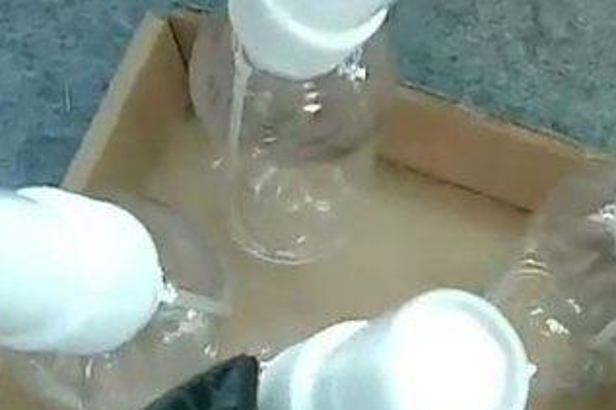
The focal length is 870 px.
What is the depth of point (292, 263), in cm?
24.2
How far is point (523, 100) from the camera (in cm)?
26.4
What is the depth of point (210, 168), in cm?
24.7
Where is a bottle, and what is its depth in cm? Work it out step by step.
Location: (290, 96)
Edges: (214, 17), (395, 77)
Apparent span = sqrt((395 - 214)^2 + (77 - 17)^2) = 191 px
True span ≈ 3.8 cm
Depth = focal length * true span / apparent span = 870 * 3.8 / 191 = 17.3 cm
